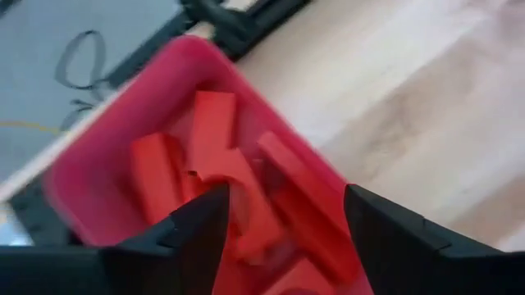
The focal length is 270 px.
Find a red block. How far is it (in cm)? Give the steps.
Location: (153, 148)
Edge pixels: (134, 180), (178, 176)
Apparent span = sqrt((178 - 134)^2 + (180 - 176)^2) = 44 px
Real span: about 3.3 cm
Distance = focal length * real span / apparent span = 270 * 3.3 / 44 = 20.2 cm
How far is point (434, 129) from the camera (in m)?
0.195
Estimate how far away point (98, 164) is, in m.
0.179
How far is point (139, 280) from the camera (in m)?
0.043
